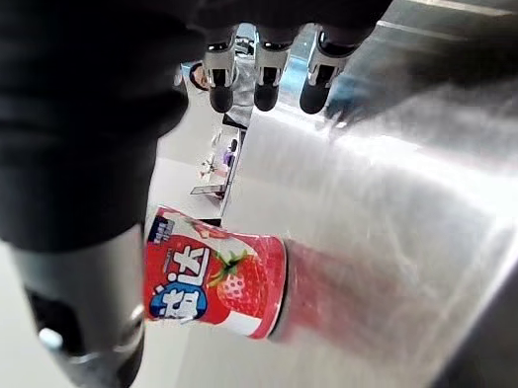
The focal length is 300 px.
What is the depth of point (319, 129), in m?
0.20
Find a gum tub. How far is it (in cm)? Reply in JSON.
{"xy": [213, 284], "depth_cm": 17.6}
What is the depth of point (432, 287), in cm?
8.9
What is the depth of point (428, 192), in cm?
9.8
